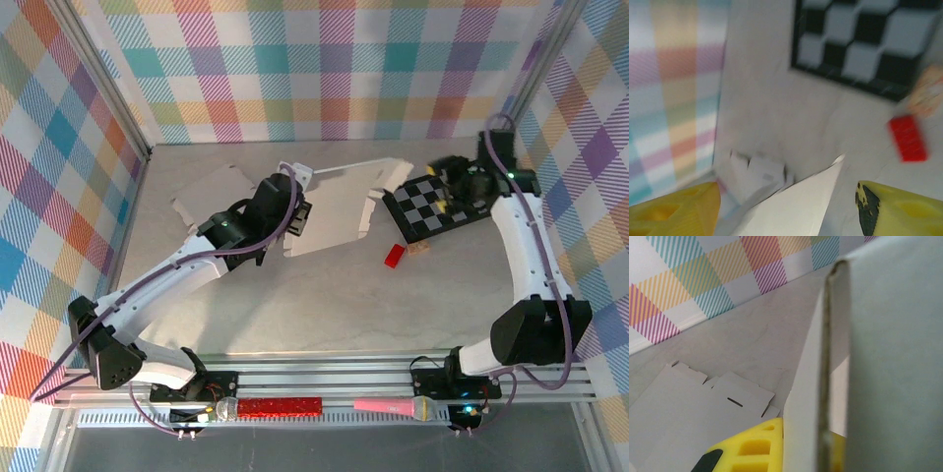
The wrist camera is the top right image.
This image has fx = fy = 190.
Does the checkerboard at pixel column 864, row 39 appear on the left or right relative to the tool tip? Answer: right
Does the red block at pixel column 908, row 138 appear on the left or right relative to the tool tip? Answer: right
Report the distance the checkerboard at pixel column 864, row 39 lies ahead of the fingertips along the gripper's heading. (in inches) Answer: around 7.4 in
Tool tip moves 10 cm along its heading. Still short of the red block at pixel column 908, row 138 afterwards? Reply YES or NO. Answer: YES
